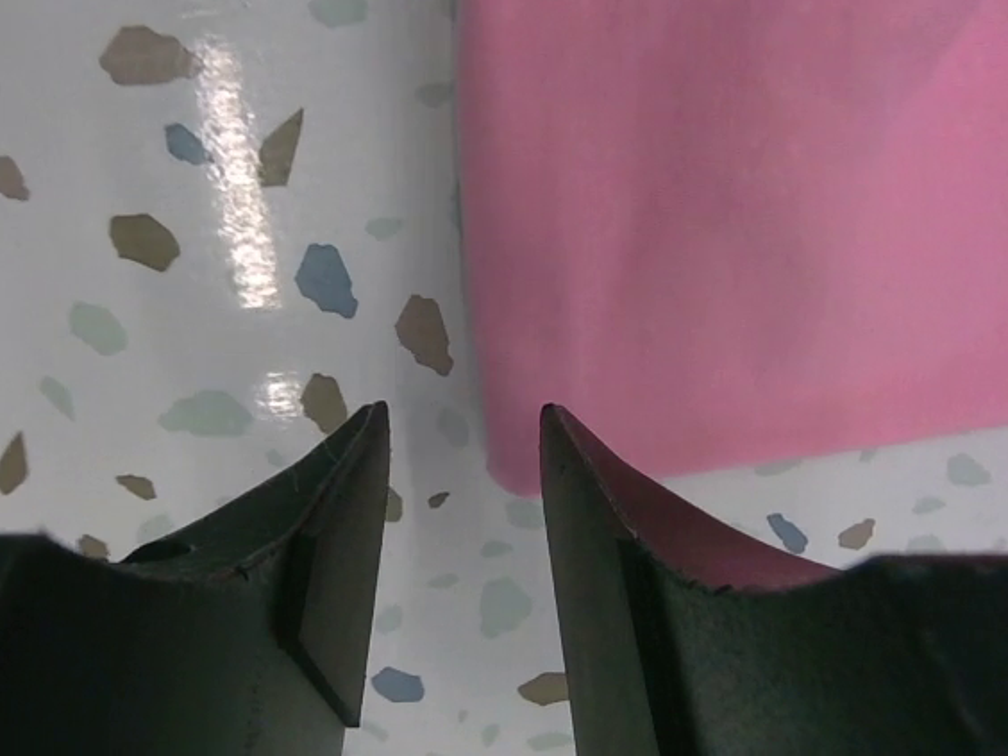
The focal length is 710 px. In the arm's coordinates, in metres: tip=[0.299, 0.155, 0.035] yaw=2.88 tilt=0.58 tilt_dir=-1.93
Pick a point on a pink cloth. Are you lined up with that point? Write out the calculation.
Pink cloth: at (746, 108)
Spot straight below the gripper: (456, 381)
Error right in the picture: about 0.060 m
Error up in the picture: about 0.065 m
Picture right, in the arm's axes = (cos(yaw), sin(yaw)) = (cos(2.88), sin(2.88)) = (-0.966, 0.259)
Picture up, in the arm's axes = (-sin(yaw), cos(yaw)) = (-0.259, -0.966)
Move = error right * picture right + error up * picture up = 0.060 * (-0.966, 0.259) + 0.065 * (-0.259, -0.966) = (-0.075, -0.047) m
New position = tip + move = (0.299, 0.155) + (-0.075, -0.047) = (0.224, 0.108) m
Length of the move = sqrt((-0.075)^2 + (-0.047)^2) = 0.089 m
Lined up (within 0.02 m)? 0.089 >= 0.02, so no
